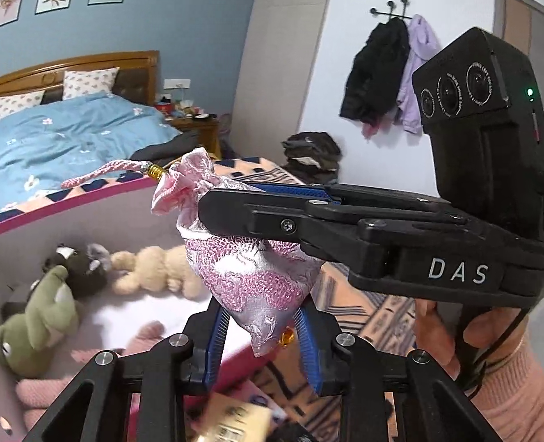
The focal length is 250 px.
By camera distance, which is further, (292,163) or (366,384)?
(292,163)

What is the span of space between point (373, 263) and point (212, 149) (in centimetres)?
221.5

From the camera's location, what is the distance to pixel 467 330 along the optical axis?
0.10 meters

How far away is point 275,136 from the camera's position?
203.7 centimetres

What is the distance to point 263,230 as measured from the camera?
0.09 m

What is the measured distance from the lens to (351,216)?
7.5 centimetres

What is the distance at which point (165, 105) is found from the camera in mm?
1821

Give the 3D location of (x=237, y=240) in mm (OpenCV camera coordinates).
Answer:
(-14, 8, 104)

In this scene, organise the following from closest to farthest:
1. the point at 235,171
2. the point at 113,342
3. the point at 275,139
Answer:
the point at 113,342, the point at 235,171, the point at 275,139

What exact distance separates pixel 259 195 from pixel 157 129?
3.838 ft

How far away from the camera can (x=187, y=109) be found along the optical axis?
1934 millimetres

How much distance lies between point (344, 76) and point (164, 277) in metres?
1.66

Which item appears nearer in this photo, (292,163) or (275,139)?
(292,163)

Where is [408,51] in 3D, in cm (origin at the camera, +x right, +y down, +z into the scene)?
(73.8, -91.5, 98.7)

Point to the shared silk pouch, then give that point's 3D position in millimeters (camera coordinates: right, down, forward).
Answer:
[248, 275], at (-10, 22, 101)

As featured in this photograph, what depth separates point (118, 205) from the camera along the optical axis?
270 mm

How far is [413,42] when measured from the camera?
3.106 ft

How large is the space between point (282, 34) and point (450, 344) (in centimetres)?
219.2
